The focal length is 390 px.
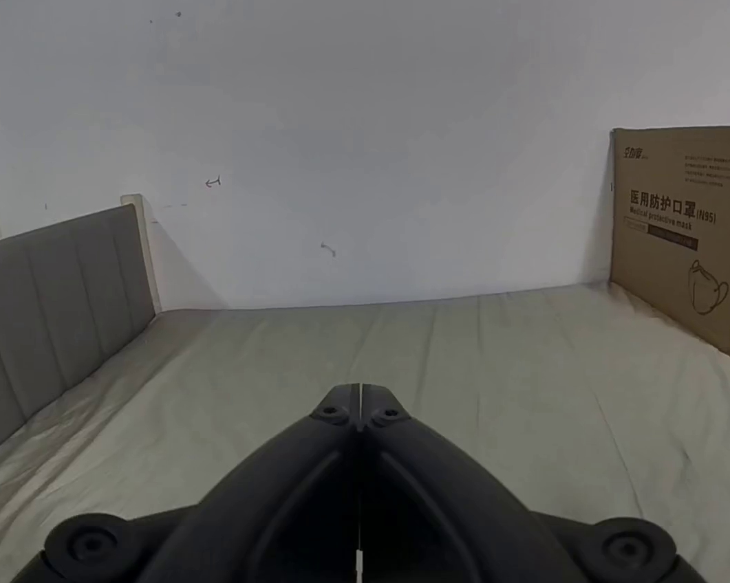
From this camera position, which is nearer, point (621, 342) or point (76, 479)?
point (76, 479)

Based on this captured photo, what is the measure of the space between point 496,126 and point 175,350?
42.01 inches

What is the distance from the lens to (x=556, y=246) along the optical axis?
1.133 metres

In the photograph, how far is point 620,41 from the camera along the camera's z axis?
89.0 cm

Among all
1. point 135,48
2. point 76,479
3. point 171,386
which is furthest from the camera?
point 135,48

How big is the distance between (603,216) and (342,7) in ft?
3.397

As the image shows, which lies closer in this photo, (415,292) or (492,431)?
(492,431)

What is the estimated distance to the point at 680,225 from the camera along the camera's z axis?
30.61 inches

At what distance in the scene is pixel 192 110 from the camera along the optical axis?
999mm

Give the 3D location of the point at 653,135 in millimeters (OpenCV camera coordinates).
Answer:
(791, -388, 814)

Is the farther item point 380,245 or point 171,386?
point 380,245

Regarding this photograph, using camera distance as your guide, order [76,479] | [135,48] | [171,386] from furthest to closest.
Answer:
1. [135,48]
2. [171,386]
3. [76,479]

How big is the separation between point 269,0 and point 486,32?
645 mm

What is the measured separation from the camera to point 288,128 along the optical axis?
102.1cm

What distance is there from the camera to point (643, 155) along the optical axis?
0.879m

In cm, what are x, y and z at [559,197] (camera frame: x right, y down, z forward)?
(59.8, -27.0, 108.0)

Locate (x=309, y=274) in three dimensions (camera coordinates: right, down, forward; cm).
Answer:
(-16.7, -4.9, 116.8)

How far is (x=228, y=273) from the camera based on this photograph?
1.172 meters

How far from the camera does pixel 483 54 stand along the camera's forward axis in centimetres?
93.6

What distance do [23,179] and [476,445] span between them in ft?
5.399

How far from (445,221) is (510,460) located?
742 mm

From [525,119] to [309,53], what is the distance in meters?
0.657

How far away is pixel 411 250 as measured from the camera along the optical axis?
1139 mm
